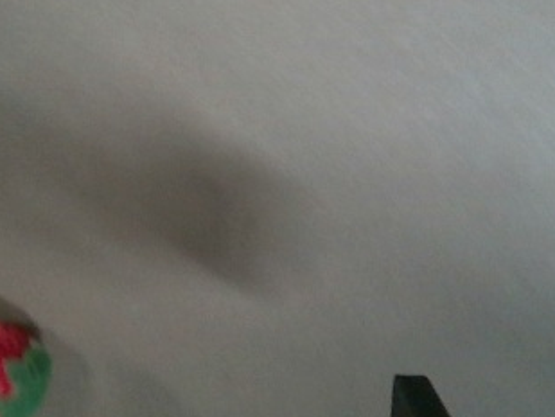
Which is further into the scene, the surface at (65, 53) or the surface at (239, 381)?
A. the surface at (239, 381)
B. the surface at (65, 53)
Answer: A. the surface at (239, 381)
Next, the distance between the surface at (38, 412) and the surface at (480, 126).
A. 0.153m
B. 0.300m
Answer: A. 0.153m
Looking at this photo, what's the depth of the surface at (38, 412)?
A. 0.132m
B. 0.208m
Answer: B. 0.208m
